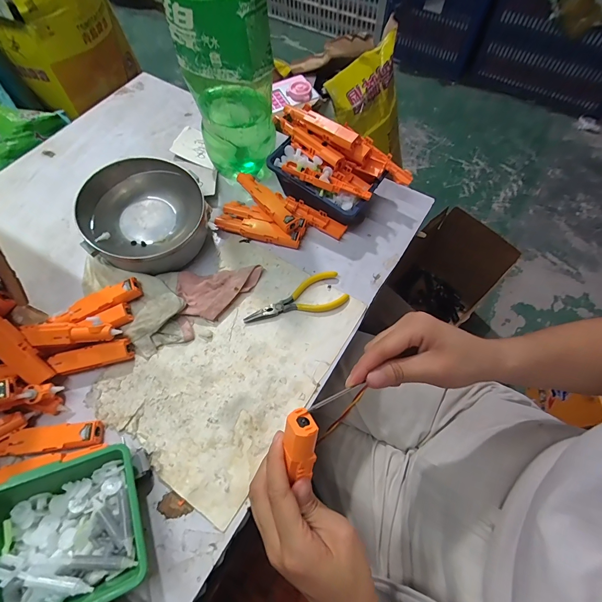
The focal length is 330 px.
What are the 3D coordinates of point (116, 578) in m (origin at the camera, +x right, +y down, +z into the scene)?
(-0.151, 0.228, 0.268)

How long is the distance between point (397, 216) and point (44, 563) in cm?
52.0

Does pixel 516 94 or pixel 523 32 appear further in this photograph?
pixel 516 94

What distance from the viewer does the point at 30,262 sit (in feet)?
1.412

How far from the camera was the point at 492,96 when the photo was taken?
146.1 cm

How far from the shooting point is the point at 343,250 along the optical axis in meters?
0.445

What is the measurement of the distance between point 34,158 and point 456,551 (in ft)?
2.510

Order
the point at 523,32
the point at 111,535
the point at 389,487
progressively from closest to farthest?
1. the point at 111,535
2. the point at 389,487
3. the point at 523,32

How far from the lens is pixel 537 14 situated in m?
1.186

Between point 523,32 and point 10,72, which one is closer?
point 10,72

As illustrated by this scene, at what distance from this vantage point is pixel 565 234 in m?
1.207

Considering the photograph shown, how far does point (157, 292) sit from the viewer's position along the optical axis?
38.9 cm

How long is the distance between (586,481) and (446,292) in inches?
37.92

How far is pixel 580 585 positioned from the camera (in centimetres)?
19.5

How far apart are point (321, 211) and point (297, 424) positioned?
315 mm

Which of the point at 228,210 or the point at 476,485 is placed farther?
the point at 228,210

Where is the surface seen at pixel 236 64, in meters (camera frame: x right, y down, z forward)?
(-0.069, -0.252, 0.347)

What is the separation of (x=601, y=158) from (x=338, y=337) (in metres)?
1.609

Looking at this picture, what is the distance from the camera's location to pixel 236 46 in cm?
33.3

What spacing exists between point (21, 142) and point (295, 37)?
1.635 metres

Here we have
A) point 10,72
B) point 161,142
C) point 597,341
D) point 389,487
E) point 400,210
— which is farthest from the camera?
point 10,72

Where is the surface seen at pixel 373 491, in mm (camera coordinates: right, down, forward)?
(93, 245, 420)

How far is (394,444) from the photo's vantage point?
456 mm
